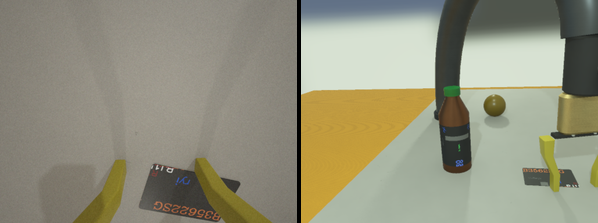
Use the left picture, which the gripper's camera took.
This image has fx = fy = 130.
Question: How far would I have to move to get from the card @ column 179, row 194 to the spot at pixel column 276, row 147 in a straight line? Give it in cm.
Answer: Roughly 9.4 cm.

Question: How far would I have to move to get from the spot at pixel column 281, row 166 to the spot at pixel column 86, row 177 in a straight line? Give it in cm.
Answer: Roughly 17.6 cm.

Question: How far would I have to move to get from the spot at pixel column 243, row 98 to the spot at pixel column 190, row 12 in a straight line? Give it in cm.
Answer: Roughly 7.2 cm.

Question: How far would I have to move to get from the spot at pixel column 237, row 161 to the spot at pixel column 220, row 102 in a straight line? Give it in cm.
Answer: Roughly 5.9 cm.

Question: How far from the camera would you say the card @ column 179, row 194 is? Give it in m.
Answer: Roughly 0.126 m.

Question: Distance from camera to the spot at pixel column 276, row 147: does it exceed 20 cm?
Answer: nope

